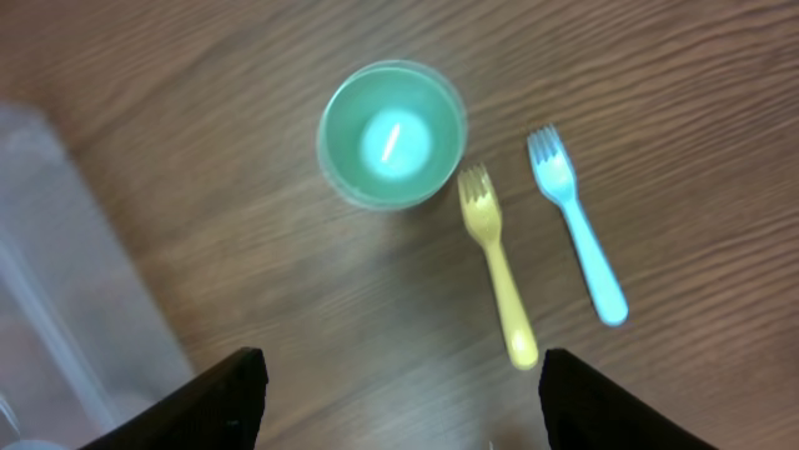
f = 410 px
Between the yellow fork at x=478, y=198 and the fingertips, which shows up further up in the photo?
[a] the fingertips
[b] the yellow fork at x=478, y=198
b

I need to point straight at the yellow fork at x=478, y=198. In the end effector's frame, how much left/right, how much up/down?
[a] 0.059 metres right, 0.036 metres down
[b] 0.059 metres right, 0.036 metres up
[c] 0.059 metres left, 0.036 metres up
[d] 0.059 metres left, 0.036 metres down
a

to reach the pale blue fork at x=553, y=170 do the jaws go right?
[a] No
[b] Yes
b

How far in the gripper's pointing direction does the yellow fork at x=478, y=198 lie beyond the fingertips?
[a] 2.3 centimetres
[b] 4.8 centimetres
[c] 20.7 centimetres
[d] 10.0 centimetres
c

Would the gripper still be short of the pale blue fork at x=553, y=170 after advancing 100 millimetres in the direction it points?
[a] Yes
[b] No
a

